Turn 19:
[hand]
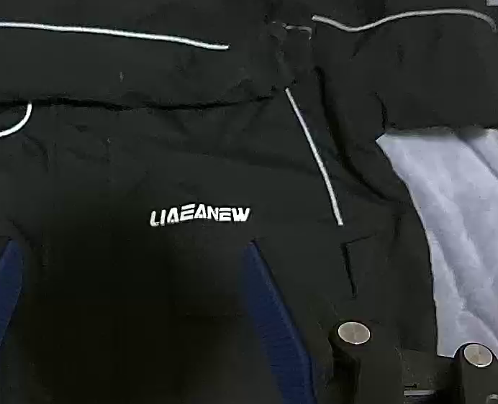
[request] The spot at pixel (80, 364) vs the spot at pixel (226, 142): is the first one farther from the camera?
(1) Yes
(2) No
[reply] 2
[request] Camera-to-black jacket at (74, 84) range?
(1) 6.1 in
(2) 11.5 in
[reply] 2
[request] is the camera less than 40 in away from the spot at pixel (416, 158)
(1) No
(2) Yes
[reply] 2
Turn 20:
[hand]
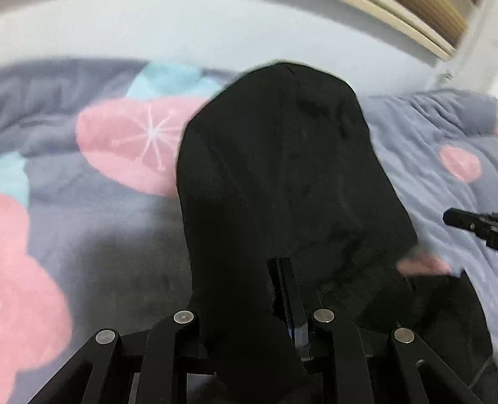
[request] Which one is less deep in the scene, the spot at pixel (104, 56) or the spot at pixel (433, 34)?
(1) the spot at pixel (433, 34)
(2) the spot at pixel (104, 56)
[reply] 2
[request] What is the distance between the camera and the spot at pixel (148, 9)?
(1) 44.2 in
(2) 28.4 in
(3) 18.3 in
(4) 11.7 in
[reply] 4
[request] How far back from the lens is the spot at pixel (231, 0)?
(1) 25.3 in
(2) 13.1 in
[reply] 2
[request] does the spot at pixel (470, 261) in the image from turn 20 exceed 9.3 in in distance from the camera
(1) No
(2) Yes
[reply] 2
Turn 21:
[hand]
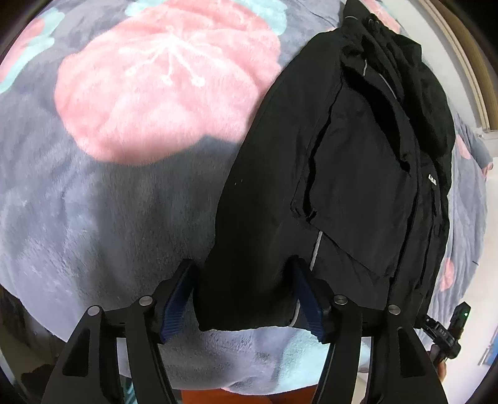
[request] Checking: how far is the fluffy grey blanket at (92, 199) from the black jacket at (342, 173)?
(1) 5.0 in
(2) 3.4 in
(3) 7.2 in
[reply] 3
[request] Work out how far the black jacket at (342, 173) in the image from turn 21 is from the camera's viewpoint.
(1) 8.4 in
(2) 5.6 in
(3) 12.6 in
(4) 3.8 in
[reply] 2
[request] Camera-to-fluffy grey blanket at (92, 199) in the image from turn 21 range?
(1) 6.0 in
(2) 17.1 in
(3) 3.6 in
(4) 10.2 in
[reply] 3
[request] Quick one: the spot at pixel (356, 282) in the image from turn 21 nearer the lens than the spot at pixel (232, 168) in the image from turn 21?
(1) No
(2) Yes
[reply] 1
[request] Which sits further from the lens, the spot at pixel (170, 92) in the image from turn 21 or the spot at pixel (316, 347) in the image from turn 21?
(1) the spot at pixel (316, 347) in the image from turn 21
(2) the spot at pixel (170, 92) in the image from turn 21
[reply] 1
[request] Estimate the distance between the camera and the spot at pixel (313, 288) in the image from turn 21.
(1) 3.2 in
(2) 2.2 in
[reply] 1
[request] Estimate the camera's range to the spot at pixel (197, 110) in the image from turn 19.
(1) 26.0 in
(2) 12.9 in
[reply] 2
